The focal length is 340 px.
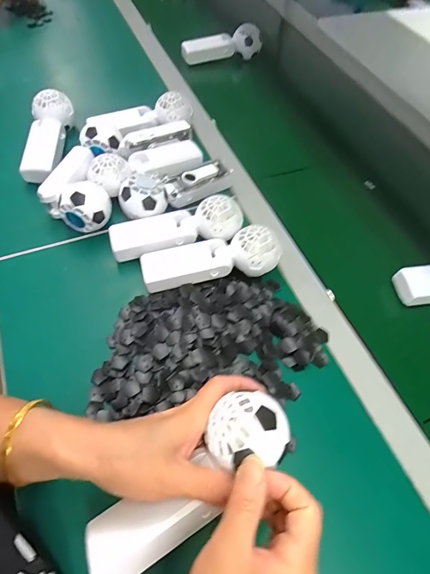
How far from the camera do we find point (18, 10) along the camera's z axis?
775 mm

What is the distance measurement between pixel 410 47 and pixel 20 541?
125.6 cm

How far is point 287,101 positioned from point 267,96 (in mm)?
73

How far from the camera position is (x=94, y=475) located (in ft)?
0.762

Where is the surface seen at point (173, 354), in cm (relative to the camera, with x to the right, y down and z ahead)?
(-4.6, 7.5, 38.1)

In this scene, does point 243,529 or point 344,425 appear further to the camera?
point 344,425

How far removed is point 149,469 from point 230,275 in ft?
0.826

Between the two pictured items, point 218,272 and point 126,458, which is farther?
point 218,272

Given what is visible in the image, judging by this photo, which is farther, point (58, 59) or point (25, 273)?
point (58, 59)

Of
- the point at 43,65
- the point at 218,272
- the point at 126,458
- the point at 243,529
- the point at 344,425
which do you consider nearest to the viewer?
the point at 243,529

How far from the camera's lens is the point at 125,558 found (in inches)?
9.23

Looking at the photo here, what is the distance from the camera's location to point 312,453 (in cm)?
34.9

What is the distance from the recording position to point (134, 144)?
19.93 inches

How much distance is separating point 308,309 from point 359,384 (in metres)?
0.103

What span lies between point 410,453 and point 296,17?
1914 millimetres

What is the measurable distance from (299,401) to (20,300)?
1.563 feet

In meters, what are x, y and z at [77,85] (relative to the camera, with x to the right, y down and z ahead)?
(-0.303, -0.443, 0.755)

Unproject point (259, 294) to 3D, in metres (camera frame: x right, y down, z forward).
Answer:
(0.057, 0.009, 0.431)

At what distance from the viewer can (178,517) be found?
24.1 cm

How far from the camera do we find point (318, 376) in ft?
1.260

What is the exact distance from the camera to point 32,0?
0.810m

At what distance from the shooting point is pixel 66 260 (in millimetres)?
555

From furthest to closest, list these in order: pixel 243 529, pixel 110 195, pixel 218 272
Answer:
pixel 110 195 → pixel 218 272 → pixel 243 529
